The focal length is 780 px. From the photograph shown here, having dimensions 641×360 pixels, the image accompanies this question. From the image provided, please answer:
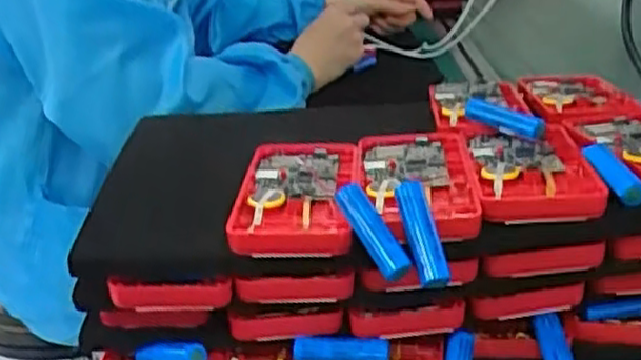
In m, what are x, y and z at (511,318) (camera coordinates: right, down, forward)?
(0.104, 0.075, 0.425)

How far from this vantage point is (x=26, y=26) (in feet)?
2.359

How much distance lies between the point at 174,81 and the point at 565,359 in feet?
1.540

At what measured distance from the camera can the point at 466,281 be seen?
40.7cm

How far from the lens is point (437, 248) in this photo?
1.205ft

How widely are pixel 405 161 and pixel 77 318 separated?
579mm

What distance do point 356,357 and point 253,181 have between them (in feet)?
0.372

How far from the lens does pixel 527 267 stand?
0.402 m

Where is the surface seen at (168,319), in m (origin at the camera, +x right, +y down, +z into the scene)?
(-0.082, 0.075, 0.415)

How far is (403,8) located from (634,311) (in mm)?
726

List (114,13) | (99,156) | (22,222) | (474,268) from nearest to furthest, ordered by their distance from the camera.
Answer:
(474,268) → (114,13) → (99,156) → (22,222)

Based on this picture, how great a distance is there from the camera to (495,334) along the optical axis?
437 millimetres

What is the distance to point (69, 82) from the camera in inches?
28.54

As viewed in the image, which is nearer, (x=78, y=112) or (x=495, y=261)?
(x=495, y=261)

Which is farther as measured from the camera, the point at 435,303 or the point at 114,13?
the point at 114,13

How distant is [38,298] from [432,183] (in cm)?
62.3

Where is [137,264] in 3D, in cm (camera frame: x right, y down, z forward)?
(-9.2, 4.2, 38.6)

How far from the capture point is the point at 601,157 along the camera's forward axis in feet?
1.403

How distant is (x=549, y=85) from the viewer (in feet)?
1.930

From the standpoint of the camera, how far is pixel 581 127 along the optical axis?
1.606 feet

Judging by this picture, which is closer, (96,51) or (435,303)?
(435,303)

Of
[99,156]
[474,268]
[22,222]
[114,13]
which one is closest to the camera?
[474,268]

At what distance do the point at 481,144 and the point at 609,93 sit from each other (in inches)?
5.94
